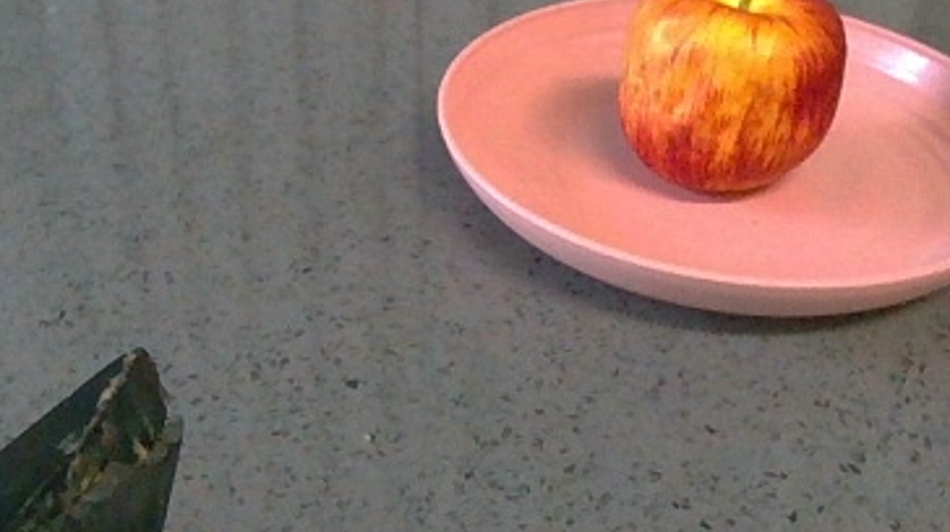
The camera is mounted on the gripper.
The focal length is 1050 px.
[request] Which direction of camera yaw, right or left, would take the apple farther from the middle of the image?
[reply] left
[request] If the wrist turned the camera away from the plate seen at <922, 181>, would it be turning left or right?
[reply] left
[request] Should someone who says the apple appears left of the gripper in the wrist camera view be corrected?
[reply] yes
